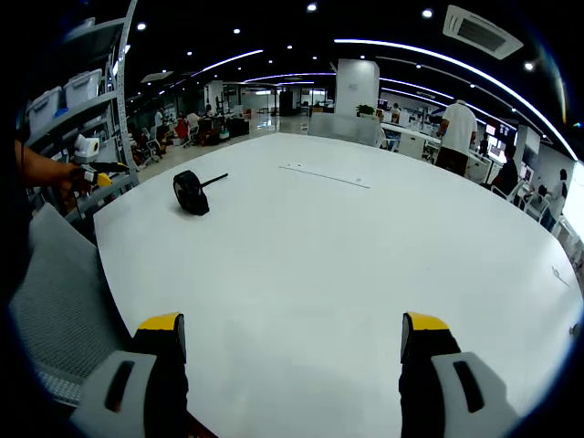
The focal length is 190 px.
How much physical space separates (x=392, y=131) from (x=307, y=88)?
4495 mm

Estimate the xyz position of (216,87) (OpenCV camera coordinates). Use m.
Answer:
(-2.642, -4.761, 4.977)

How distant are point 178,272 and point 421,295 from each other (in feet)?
1.196

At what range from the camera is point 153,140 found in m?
3.599

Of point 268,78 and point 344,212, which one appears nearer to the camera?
point 344,212

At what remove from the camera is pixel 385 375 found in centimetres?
13.8

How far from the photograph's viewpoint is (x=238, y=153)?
0.784m

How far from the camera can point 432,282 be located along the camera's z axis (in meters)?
0.234

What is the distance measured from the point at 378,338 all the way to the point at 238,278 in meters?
0.197

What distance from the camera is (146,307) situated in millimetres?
194

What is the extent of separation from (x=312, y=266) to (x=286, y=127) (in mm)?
5429

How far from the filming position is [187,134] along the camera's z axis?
4234 millimetres

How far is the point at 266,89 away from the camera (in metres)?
5.510

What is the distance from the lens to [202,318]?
0.646ft

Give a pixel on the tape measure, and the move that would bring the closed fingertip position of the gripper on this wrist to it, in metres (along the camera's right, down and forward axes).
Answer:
[191, 192], offset (-0.221, -0.132, 0.237)

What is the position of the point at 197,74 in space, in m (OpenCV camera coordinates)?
(-3.250, -5.118, 4.387)

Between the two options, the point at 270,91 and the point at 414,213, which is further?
the point at 270,91

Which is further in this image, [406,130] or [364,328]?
[406,130]
